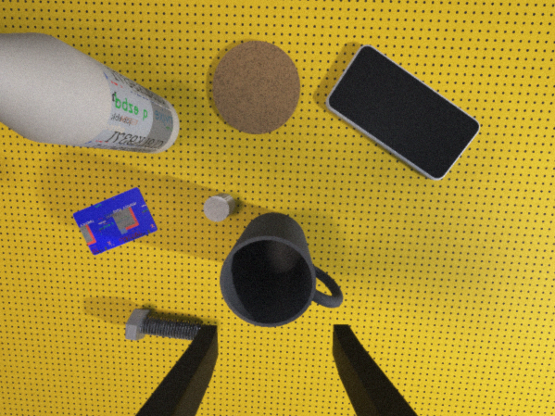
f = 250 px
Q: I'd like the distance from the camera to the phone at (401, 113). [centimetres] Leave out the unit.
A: 25.4
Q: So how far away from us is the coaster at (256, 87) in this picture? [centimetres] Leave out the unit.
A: 25.9
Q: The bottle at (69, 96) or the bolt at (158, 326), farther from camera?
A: bolt
